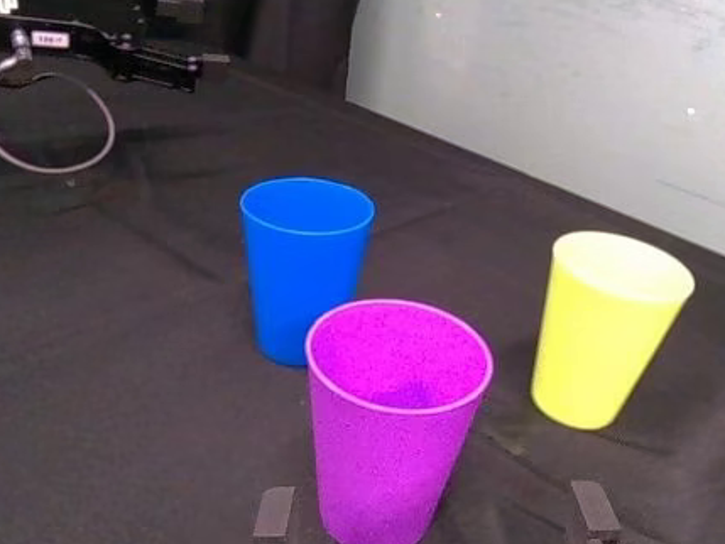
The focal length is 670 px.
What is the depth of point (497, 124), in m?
0.949
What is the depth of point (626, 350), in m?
0.295
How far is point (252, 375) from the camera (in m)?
0.332
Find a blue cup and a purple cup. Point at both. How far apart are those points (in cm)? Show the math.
Blue cup: pixel (321, 217), depth ~ 35.2 cm
Purple cup: pixel (401, 372), depth ~ 26.6 cm
Offset across the image ~ 8.3 cm
Depth offset = 35.2 - 26.6 = 8.6 cm
Total distance = sqrt(offset across the image**2 + depth offset**2) = sqrt(8.3**2 + 8.6**2) = 12.0 cm
